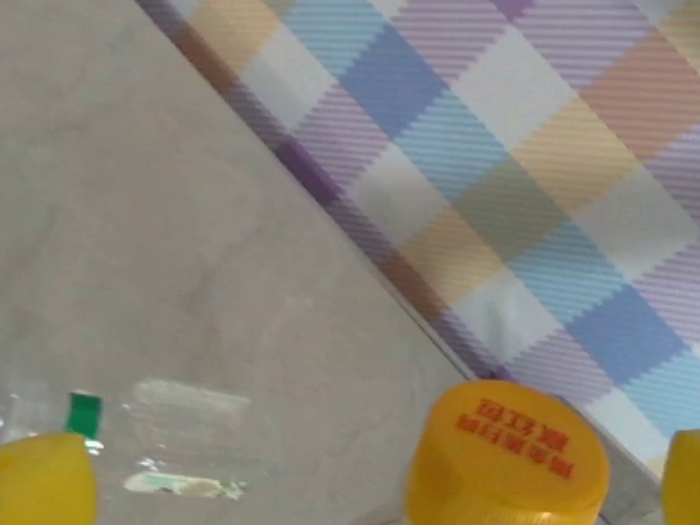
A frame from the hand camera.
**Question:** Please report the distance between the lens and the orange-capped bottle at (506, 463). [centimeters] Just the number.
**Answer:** 10.6

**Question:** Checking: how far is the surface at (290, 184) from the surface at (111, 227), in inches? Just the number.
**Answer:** 8.4

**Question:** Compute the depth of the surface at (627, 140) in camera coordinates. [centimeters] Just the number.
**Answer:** 62.6

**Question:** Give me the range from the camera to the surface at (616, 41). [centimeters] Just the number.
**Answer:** 59.3

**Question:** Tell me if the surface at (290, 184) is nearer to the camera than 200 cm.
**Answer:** Yes.

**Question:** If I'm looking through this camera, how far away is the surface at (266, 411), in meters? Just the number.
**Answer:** 0.544

